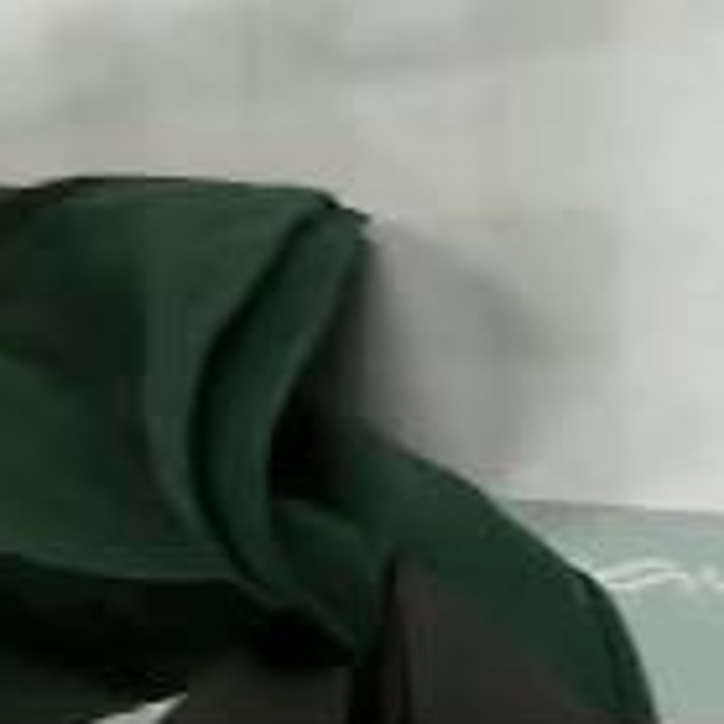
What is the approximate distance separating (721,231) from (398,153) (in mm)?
92

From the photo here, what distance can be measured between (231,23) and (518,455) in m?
0.154

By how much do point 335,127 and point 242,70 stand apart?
38mm

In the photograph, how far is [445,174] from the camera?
1.071 ft

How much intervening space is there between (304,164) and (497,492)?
11.0 centimetres

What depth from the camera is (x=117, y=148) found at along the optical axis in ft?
1.274

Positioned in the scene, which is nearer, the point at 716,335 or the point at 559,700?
the point at 559,700

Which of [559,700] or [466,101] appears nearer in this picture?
[559,700]

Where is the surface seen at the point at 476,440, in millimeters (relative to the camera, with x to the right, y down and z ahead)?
(32, 22, 338)

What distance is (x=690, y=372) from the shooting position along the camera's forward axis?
301 millimetres

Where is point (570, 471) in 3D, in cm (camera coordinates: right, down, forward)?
(5.7, 3.0, 32.4)

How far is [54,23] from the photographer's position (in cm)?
39.4

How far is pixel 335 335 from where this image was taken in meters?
0.356

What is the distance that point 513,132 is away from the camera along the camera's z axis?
31.4 centimetres

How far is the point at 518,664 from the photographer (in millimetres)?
149

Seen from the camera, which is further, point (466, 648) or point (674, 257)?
point (674, 257)

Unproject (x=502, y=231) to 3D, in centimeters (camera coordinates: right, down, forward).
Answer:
(3.8, -3.5, 32.1)

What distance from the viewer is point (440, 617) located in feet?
0.544

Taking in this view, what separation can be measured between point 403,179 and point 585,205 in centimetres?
5.4

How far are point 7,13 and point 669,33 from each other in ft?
0.755

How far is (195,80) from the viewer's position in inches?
14.43
